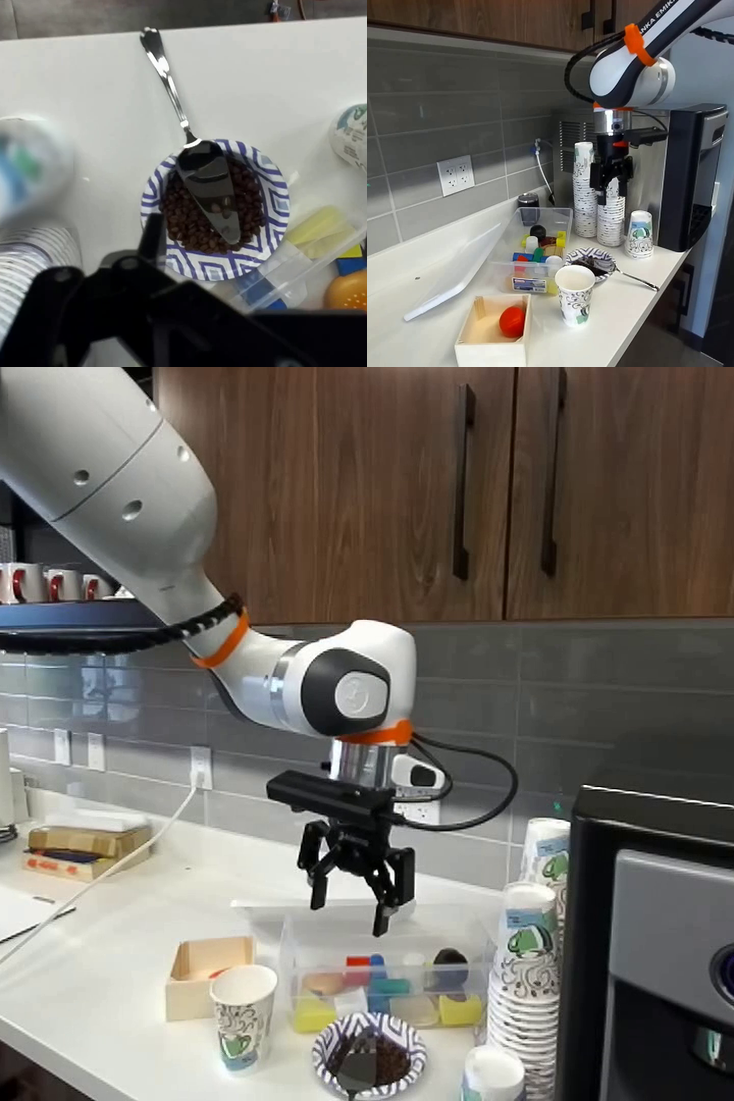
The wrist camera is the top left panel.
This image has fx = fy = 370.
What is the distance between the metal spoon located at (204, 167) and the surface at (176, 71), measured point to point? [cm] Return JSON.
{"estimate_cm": 10.4}
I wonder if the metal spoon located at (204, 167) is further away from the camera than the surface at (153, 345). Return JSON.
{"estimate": true}
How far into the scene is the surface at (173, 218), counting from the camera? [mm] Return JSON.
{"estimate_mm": 385}
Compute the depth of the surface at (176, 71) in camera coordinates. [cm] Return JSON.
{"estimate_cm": 37.3}
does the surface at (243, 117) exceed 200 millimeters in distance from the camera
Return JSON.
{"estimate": true}
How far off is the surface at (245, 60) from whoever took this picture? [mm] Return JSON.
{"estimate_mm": 373}
